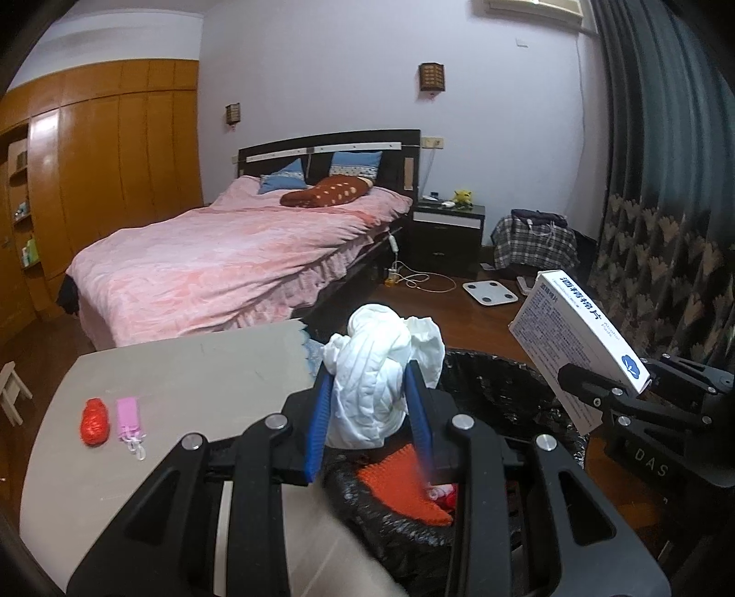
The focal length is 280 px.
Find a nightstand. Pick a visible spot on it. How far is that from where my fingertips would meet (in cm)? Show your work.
Where the fingertips would meet: at (368, 374), depth ≈ 13.1 cm
Nightstand: at (445, 239), depth ≈ 183.9 cm
Forward = object depth - fingertip depth = 183.9 - 13.1 = 170.8 cm
Right of the fingertips ≈ 51.5 cm
Down from the fingertips ≈ -45.2 cm
Distance = √(forward² + right² + down²) = √(170.8² + 51.5² + (-45.2)²) = 184.0 cm
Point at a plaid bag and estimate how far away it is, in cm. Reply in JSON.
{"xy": [542, 245], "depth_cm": 166.5}
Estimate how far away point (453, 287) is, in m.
1.791
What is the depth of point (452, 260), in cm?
189.5
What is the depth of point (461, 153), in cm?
186.3
